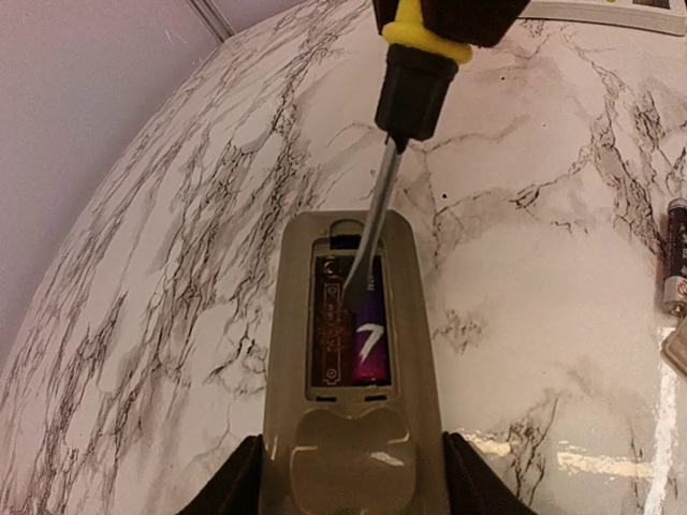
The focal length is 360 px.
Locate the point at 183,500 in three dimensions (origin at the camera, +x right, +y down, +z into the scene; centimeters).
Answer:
(-7.3, 10.3, 12.5)

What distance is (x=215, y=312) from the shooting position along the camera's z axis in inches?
6.97

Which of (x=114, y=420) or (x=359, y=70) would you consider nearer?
(x=114, y=420)

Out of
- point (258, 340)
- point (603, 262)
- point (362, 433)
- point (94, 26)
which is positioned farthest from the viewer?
point (94, 26)

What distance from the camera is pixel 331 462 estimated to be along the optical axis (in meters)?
0.08

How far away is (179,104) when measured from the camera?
46.8 cm

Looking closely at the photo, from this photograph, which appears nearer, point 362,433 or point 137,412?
point 362,433

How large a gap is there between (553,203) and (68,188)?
62.1 cm

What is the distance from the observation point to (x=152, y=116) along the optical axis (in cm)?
52.9

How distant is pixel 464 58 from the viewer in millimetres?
62

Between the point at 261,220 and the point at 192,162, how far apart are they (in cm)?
15.3

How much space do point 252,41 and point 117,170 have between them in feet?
0.95

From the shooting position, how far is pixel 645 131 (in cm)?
11.8

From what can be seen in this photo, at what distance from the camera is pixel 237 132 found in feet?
0.94

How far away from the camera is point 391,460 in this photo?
77 mm

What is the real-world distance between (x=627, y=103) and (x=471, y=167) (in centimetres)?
9.1

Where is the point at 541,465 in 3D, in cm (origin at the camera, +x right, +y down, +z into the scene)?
(5.4, 5.7, 8.3)

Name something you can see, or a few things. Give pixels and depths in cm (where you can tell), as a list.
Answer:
- loose battery [674,255]
- screwdriver [374,220]
- blue battery [366,341]: 10.0 cm
- remote [351,450]: 7.9 cm
